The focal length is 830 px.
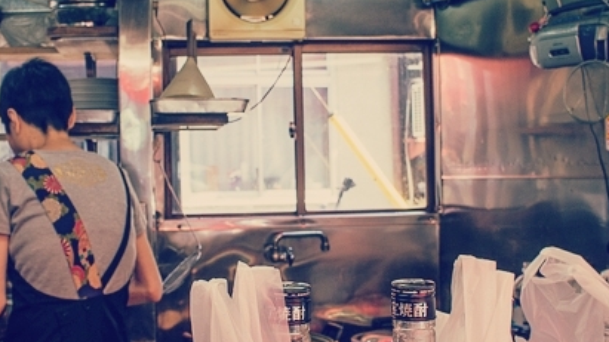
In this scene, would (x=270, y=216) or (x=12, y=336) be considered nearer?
(x=12, y=336)

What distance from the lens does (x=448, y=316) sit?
1702mm

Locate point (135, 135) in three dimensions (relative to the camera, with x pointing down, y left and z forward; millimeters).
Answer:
(-162, 764, 3791)

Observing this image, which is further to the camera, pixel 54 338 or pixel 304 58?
pixel 304 58

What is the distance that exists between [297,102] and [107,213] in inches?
94.4

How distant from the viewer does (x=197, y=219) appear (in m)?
4.78

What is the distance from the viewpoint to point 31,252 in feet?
8.19

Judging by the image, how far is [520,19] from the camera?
4.32m

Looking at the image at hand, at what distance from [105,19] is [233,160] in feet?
4.69

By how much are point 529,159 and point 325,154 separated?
1266mm

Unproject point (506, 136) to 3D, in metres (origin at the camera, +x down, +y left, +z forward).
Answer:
(-0.18, -1.08, 4.45)

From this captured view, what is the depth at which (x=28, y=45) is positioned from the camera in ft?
15.0

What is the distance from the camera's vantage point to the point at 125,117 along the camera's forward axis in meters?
3.77

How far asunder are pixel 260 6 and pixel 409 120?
1119 mm

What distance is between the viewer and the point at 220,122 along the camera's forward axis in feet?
13.1

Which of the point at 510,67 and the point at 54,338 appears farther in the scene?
the point at 510,67

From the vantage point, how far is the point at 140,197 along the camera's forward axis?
3794 mm

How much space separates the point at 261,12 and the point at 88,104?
1377 millimetres

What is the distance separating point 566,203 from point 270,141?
5.85 feet

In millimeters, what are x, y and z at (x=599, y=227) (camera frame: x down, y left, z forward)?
(264, -1382, 3881)

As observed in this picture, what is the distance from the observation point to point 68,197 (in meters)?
2.54
